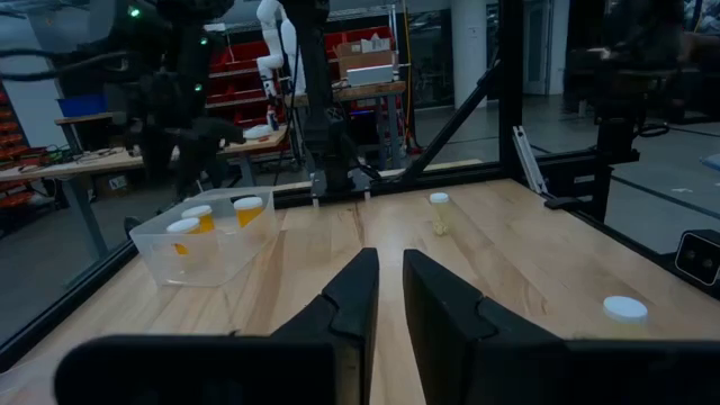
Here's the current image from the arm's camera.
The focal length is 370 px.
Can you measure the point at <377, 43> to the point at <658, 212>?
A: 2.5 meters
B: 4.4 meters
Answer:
A
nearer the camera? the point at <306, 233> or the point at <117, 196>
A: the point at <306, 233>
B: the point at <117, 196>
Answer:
A
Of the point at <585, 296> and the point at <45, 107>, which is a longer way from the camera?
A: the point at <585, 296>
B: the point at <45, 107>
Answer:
B
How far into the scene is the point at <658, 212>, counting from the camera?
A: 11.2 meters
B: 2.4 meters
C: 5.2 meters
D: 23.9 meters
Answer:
B
